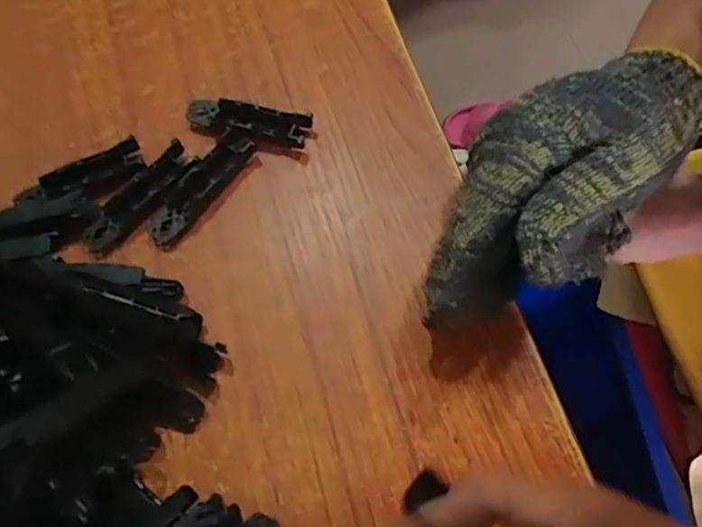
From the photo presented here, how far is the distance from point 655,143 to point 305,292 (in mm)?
157

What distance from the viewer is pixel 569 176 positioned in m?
0.22

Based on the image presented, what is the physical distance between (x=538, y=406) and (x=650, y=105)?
12.7 cm

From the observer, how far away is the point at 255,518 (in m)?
0.23

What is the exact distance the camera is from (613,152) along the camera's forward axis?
8.53 inches

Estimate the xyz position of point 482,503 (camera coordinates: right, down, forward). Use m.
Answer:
(0.039, 0.072, 0.172)

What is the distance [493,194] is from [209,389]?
144 mm

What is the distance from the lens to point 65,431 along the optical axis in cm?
20.5

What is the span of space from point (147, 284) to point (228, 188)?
63 millimetres

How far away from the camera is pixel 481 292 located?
0.706ft

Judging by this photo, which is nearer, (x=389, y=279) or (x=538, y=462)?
(x=538, y=462)

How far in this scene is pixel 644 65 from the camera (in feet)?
0.78

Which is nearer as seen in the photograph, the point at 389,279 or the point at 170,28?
the point at 389,279

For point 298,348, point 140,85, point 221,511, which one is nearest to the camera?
point 221,511

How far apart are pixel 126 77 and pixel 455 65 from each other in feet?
3.01

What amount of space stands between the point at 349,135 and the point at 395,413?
0.471 feet

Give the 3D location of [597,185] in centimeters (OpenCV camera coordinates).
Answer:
(9.3, -2.9, 21.6)

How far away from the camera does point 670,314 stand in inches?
18.01

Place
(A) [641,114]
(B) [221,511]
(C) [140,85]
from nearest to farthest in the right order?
(B) [221,511]
(A) [641,114]
(C) [140,85]

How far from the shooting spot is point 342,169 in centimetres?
28.9

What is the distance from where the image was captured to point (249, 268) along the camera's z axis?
268 millimetres

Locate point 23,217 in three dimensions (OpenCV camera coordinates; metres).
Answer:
(-0.154, -0.022, 0.269)

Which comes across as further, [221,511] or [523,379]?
[523,379]
